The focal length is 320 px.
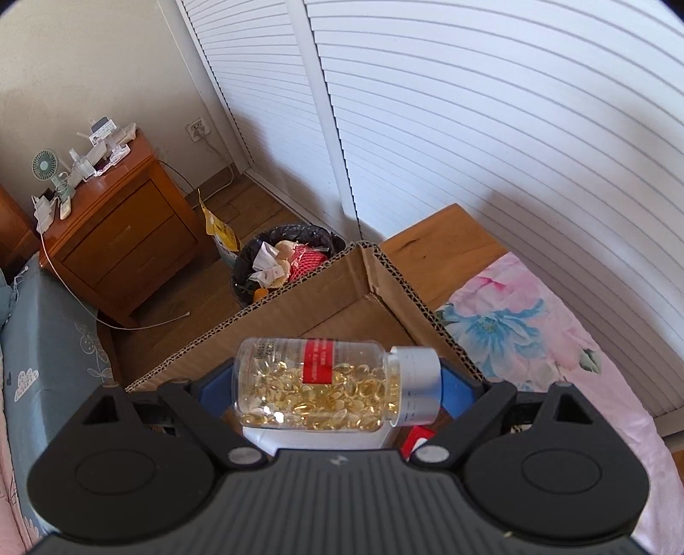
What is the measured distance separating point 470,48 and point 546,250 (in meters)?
0.26

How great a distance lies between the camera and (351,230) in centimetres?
84.9

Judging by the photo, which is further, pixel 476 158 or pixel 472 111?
pixel 476 158

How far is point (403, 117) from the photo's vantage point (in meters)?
0.40

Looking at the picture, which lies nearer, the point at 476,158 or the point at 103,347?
the point at 476,158

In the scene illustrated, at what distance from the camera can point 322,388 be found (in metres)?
0.12

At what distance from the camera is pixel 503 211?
36.7 centimetres

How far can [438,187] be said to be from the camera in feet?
1.47

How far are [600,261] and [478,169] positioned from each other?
0.19 m

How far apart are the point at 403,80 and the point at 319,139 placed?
1.242 ft

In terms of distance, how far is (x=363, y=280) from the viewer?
24.5 centimetres

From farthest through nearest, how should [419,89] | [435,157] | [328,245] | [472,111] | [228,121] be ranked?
[228,121], [328,245], [435,157], [419,89], [472,111]

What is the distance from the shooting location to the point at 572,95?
184mm

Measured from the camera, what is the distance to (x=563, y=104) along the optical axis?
0.656 ft

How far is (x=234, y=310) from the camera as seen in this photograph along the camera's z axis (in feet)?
3.15

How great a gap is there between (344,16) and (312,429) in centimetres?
46.7

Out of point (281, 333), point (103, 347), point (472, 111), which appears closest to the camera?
point (281, 333)

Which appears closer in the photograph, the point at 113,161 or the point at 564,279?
the point at 564,279

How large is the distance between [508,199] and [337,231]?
71.1cm

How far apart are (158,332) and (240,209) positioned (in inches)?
23.44

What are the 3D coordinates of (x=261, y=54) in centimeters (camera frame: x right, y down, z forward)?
(-17.9, -54.2, 58.0)

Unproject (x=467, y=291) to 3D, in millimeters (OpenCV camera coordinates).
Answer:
(110, 4, 255)

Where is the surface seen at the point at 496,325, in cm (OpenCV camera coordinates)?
(12.8, 3.2, 23.3)
